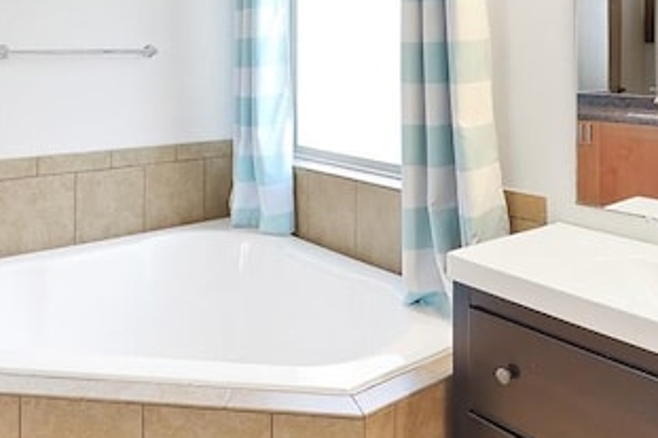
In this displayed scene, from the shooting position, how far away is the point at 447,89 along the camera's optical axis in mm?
2134

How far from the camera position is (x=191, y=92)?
3.12m

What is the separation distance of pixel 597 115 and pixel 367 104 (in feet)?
3.42

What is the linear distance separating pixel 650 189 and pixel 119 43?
1.93 m

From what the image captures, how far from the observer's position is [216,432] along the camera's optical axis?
1.63 metres

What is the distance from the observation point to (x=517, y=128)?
220 centimetres

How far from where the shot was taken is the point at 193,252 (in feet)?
9.59

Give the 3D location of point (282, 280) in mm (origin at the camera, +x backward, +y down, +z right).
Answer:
(-2771, 213, -164)

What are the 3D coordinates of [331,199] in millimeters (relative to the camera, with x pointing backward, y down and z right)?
(-2875, -69, 6)

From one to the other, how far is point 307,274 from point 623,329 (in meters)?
1.41

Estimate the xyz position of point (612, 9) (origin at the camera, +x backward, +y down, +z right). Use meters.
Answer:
(-1.96, -0.51, 0.69)

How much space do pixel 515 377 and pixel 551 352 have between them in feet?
0.37

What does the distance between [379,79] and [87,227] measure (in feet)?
3.90

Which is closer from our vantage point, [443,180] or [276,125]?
[443,180]

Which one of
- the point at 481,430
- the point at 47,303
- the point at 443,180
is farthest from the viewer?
the point at 47,303

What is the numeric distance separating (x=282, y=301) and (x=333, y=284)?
0.24 metres

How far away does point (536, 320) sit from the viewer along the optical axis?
1.57 meters

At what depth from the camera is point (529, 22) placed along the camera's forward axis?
7.03 ft

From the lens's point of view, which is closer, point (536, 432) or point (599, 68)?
point (536, 432)

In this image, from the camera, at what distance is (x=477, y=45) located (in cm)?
209

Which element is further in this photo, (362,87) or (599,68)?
(362,87)

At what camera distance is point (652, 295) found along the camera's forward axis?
1536 mm

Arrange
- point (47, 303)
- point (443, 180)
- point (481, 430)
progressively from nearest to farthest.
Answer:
point (481, 430) < point (443, 180) < point (47, 303)
